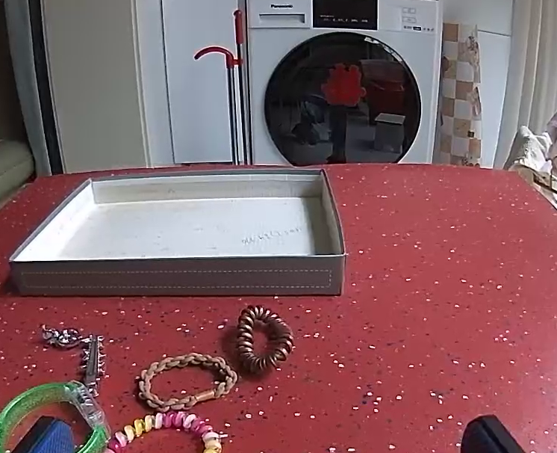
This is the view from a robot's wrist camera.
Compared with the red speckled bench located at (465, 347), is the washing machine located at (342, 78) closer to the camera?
no
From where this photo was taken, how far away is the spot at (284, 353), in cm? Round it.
The depth is 28 cm.
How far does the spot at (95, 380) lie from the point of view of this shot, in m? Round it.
It's about 0.27 m away.
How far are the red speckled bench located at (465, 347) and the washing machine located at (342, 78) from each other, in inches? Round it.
It comes to 48 in.
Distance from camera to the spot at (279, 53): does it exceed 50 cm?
yes
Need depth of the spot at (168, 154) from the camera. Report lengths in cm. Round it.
Depth: 147 cm.
